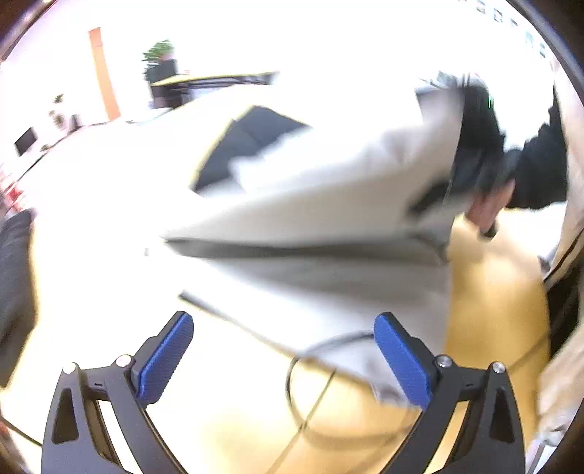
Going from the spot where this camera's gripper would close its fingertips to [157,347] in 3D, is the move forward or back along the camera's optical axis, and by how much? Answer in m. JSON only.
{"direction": "back", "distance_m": 0.058}

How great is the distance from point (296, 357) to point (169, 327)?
0.367 feet

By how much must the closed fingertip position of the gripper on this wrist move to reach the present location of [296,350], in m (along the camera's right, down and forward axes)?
(0.011, 0.048, 0.037)

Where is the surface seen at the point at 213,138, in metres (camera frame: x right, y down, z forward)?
(-0.141, -0.224, 0.401)

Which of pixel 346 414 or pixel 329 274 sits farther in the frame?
pixel 329 274

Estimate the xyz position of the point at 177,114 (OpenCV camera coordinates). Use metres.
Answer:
(-0.330, -0.419, 0.553)

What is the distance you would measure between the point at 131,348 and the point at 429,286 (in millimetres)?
305

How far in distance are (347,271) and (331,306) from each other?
0.135ft

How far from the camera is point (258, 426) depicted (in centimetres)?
12.9

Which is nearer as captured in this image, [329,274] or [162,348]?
[162,348]

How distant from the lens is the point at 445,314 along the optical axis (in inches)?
6.93

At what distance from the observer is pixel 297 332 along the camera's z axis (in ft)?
0.577

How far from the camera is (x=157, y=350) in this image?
7.2 centimetres

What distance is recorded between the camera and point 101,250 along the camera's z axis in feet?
0.776

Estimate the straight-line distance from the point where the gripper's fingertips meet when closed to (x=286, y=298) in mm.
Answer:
66

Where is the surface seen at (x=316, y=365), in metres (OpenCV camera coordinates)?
(0.027, 0.093, 0.160)

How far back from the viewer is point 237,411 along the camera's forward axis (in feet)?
0.448

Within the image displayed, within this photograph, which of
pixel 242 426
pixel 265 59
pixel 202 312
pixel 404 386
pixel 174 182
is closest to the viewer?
pixel 404 386

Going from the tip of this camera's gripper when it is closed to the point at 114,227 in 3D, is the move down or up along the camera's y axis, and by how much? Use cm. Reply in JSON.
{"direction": "up", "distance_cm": 6.6}

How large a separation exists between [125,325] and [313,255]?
210 mm

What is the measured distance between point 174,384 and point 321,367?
0.124 metres

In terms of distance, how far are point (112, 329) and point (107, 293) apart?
4.9 cm

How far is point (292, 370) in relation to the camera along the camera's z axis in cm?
15.8

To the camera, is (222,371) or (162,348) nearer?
(162,348)

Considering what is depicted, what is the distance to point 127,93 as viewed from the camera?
2.269m

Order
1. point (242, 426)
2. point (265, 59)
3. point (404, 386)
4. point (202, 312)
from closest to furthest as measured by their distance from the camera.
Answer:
point (404, 386) < point (242, 426) < point (202, 312) < point (265, 59)

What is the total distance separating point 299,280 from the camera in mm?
206
